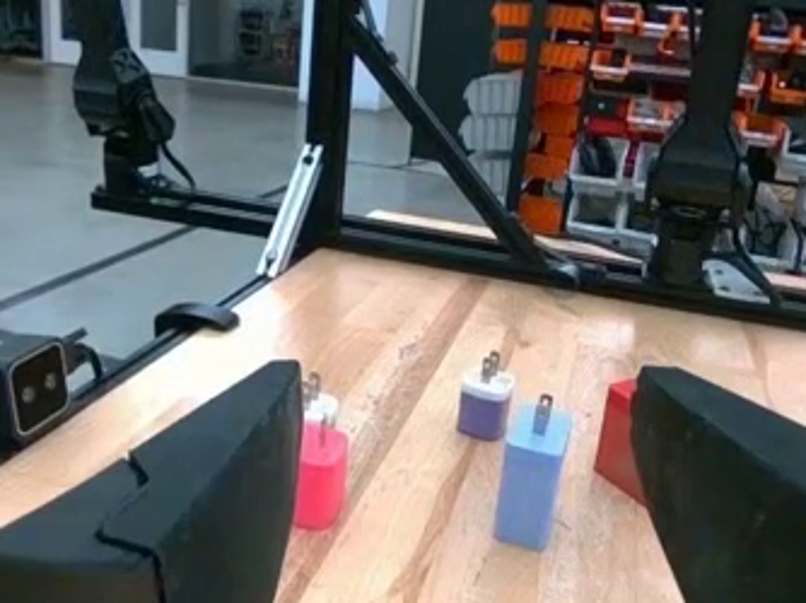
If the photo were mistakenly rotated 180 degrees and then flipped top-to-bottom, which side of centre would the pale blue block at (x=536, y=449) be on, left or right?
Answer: left
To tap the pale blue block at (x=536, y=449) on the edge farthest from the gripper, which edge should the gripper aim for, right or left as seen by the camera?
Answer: right
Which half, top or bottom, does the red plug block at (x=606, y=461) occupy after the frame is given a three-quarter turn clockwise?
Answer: top
